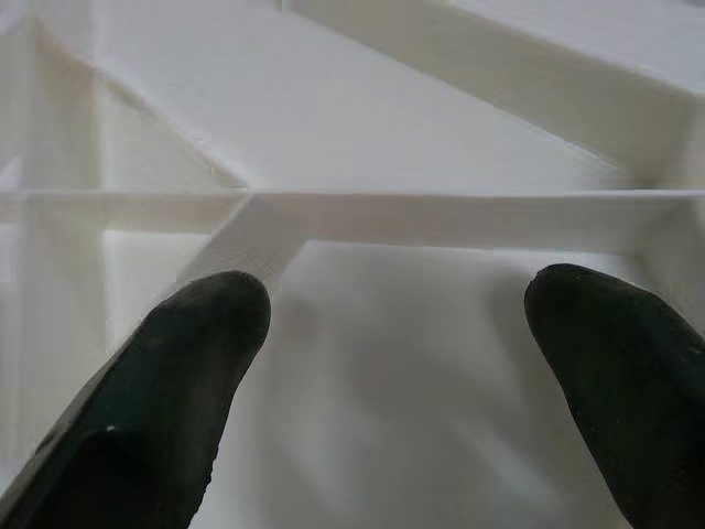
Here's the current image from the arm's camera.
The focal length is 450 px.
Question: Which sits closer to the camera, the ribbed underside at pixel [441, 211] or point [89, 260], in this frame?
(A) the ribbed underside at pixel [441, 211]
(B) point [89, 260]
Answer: (A) the ribbed underside at pixel [441, 211]

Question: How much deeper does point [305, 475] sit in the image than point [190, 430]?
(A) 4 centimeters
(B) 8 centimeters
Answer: (A) 4 centimeters

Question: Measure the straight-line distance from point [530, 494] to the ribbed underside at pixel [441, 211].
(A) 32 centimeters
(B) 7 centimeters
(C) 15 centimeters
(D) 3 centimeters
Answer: (B) 7 centimeters

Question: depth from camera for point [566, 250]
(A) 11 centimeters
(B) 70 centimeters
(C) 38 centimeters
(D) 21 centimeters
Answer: (A) 11 centimeters

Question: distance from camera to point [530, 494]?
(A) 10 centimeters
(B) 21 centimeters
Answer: (A) 10 centimeters

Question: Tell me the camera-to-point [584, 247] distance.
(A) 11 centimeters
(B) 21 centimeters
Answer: (A) 11 centimeters

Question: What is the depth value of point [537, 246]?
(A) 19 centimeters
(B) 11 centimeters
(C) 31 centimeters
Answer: (B) 11 centimeters

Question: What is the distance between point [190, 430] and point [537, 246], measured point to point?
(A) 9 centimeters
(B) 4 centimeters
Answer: (A) 9 centimeters

